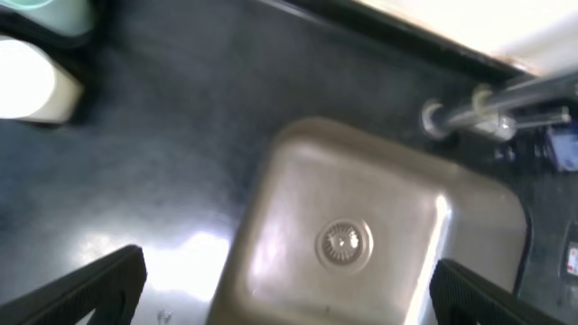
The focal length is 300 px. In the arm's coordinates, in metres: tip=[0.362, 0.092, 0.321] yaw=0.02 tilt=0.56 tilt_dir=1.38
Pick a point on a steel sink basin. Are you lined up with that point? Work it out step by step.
Steel sink basin: pixel (368, 208)
Going straight down, the gripper lands at: (259, 201)
Gap right in the picture ≈ 0.158 m
Gap up in the picture ≈ -0.009 m
Picture right, in the arm's axes = (cos(yaw), sin(yaw)) = (cos(0.02), sin(0.02)) = (1.000, 0.020)
Picture up, in the arm's axes = (-sin(yaw), cos(yaw)) = (-0.020, 1.000)
Move = gap right × picture right + gap up × picture up = 0.158 × (1.000, 0.020) + (-0.009) × (-0.020, 1.000) = (0.158, -0.006) m
New position = tip + move = (0.362, 0.092) + (0.158, -0.006) = (0.520, 0.086) m
Distance to move = √(0.158² + (-0.006)²) = 0.158 m
Lined up (within 0.02 m)? 0.158 ≥ 0.02, so no
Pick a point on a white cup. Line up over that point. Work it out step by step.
White cup: pixel (41, 90)
Going straight down, the gripper lands at: (259, 201)
Gap right in the picture ≈ -0.228 m
Gap up in the picture ≈ 0.115 m
Picture right, in the arm's axes = (cos(yaw), sin(yaw)) = (cos(0.02), sin(0.02)) = (1.000, 0.020)
Picture up, in the arm's axes = (-sin(yaw), cos(yaw)) = (-0.020, 1.000)
Move = gap right × picture right + gap up × picture up = -0.228 × (1.000, 0.020) + 0.115 × (-0.020, 1.000) = (-0.230, 0.110) m
New position = tip + move = (0.362, 0.092) + (-0.230, 0.110) = (0.132, 0.202) m
Distance to move = √((-0.230)² + 0.110²) = 0.255 m
Lined up before moving (within 0.02 m)? 0.255 ≥ 0.02, so no
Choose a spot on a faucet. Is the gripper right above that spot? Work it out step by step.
Faucet: pixel (482, 116)
Going straight down, the gripper lands at: (259, 201)
Gap right in the picture ≈ 0.250 m
Gap up in the picture ≈ 0.110 m
Picture right, in the arm's axes = (cos(yaw), sin(yaw)) = (cos(0.02), sin(0.02)) = (1.000, 0.020)
Picture up, in the arm's axes = (-sin(yaw), cos(yaw)) = (-0.020, 1.000)
Move = gap right × picture right + gap up × picture up = 0.250 × (1.000, 0.020) + 0.110 × (-0.020, 1.000) = (0.248, 0.115) m
New position = tip + move = (0.362, 0.092) + (0.248, 0.115) = (0.610, 0.207) m
Distance to move = √(0.248² + 0.115²) = 0.273 m
Lined up (within 0.02 m)? 0.273 ≥ 0.02, so no
